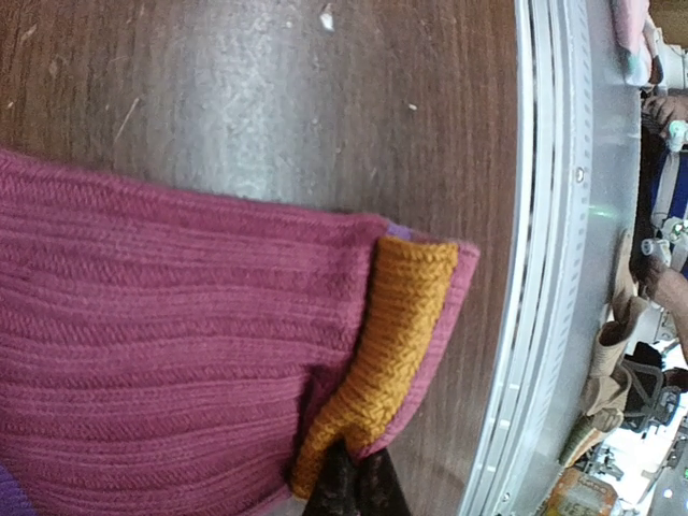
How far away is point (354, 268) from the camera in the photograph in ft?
0.27

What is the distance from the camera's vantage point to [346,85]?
8.1cm

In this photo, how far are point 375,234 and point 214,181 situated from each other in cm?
3.8

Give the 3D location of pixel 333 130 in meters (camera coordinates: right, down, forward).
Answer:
(-0.005, -0.032, 0.081)

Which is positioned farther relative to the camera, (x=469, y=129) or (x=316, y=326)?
(x=469, y=129)

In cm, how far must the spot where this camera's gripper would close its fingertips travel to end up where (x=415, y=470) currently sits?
7.0

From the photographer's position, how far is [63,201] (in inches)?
1.74

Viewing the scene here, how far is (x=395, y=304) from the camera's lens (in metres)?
0.08

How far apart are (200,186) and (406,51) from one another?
0.07 m

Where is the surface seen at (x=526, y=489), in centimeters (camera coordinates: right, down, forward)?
(20.6, 26.3, 34.3)

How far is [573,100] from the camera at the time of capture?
0.18 meters

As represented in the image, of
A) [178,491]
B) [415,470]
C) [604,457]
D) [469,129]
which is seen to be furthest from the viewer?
[604,457]

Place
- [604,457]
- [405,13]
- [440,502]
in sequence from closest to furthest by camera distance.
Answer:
[405,13] → [440,502] → [604,457]

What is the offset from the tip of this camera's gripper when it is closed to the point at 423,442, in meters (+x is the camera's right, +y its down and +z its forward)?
(0.029, 0.022, 0.049)

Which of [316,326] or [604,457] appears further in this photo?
[604,457]

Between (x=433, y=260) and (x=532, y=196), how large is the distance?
11.8 cm

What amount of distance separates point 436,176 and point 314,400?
7.5 centimetres

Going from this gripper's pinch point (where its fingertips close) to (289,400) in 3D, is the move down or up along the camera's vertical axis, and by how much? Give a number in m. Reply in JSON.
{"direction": "up", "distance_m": 0.022}

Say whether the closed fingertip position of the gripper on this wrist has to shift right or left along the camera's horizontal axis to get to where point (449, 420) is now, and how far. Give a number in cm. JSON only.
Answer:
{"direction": "right", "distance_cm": 4.4}

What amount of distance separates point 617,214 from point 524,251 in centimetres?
29.8

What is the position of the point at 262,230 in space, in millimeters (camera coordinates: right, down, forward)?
(-18, -8, 70)

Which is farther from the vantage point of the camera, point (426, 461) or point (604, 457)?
point (604, 457)

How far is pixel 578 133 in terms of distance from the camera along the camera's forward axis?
0.636 feet

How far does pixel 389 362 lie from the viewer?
78 mm

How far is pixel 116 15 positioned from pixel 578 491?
84.8 centimetres

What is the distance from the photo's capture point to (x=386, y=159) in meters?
0.09

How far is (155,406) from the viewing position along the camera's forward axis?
0.06m
